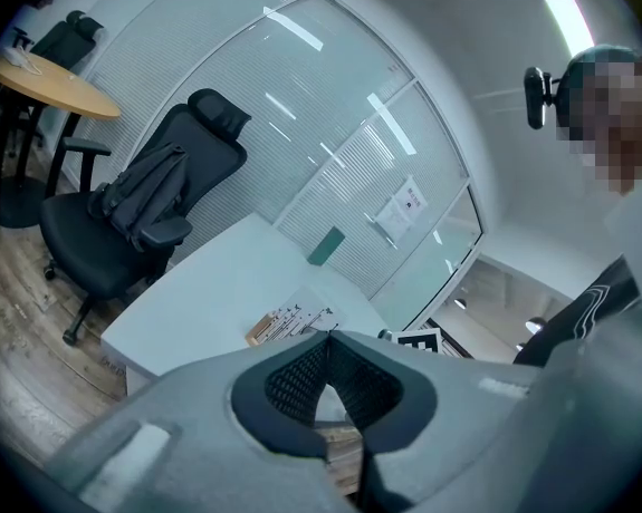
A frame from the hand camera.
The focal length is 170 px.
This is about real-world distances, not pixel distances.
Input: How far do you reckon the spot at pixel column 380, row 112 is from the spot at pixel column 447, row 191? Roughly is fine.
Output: ~0.98 m
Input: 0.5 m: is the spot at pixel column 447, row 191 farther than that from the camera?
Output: Yes
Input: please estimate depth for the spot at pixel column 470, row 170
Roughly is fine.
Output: ~1.24 m
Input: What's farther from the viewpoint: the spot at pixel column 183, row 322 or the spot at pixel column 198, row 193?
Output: The spot at pixel column 198, row 193
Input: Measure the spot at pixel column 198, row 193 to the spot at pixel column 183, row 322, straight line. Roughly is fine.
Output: ~0.70 m
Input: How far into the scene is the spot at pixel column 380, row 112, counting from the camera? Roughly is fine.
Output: ~0.93 m
